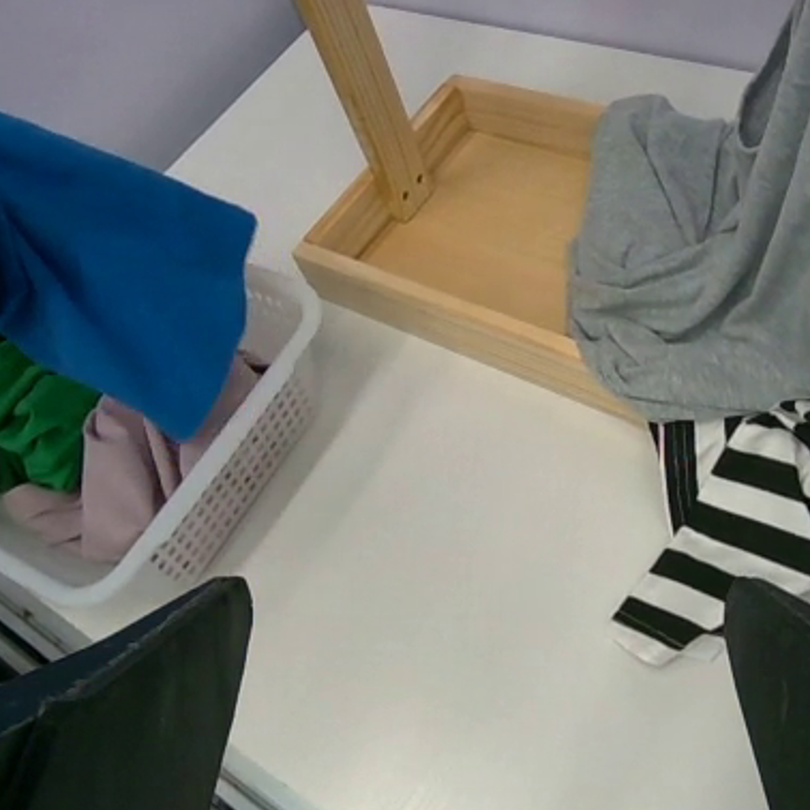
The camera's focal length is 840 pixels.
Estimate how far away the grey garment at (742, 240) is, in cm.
44.6
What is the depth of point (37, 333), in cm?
46.6
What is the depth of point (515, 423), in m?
0.615
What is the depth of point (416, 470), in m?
0.614
